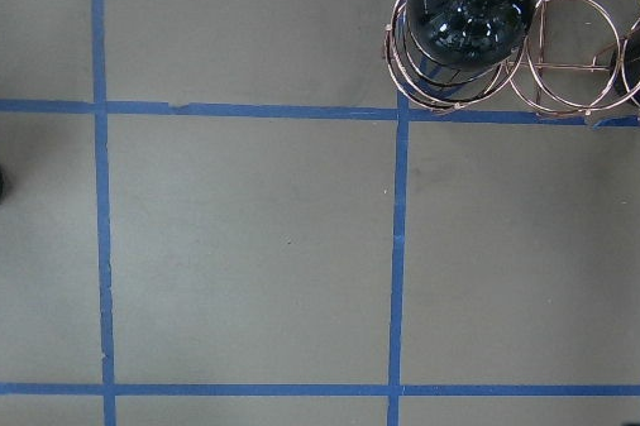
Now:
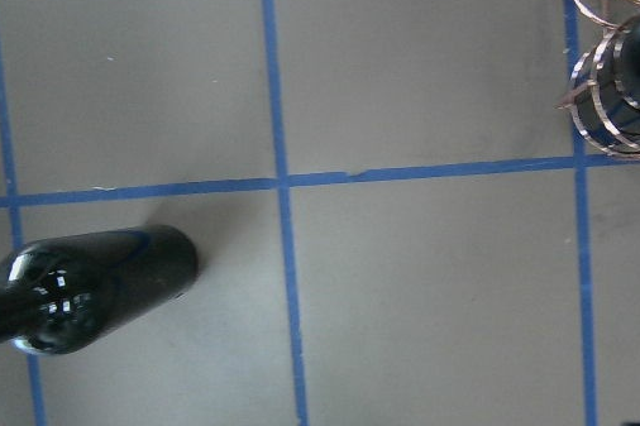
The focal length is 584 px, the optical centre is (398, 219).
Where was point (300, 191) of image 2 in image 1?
[118, 118]
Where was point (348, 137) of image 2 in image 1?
[172, 67]
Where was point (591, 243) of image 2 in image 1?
[408, 196]
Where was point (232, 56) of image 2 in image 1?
out of view
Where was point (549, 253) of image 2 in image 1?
[368, 202]
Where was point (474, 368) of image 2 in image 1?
[288, 310]
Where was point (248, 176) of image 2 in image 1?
[62, 97]
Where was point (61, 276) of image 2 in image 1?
out of view
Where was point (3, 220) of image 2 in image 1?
out of view
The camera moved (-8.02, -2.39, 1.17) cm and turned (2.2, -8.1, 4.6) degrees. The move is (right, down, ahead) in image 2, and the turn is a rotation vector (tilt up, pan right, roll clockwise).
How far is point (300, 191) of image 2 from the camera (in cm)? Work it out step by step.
Same point in image 1: (118, 118)
Lens distortion: small
Corrected for the turn = (118, 118) rotated by (-2.2, 8.1, -4.6) degrees = (209, 164)
Shift in x = 209 - 300 = -91 px
Pixels from centre = 209 - 398 = -189 px
Depth = (focal length * move right - pixels from centre * move ahead) / shift = (584 * (-8.02) - (-189) * 1.17) / (-91) = (-4683.68 - (-221.13)) / (-91) = -4462.55 / (-91) = 49.0 cm
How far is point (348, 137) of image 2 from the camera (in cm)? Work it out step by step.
Same point in image 1: (172, 67)
Lens distortion: small
Corrected for the turn = (172, 67) rotated by (-2.2, 8.1, -4.6) degrees = (254, 111)
Shift in x = 254 - 348 = -94 px
Pixels from centre = 254 - 398 = -144 px
Depth = (focal length * move right - pixels from centre * move ahead) / shift = (584 * (-8.02) - (-144) * 1.17) / (-94) = (-4683.68 - (-168.48)) / (-94) = -4515.2 / (-94) = 48.0 cm
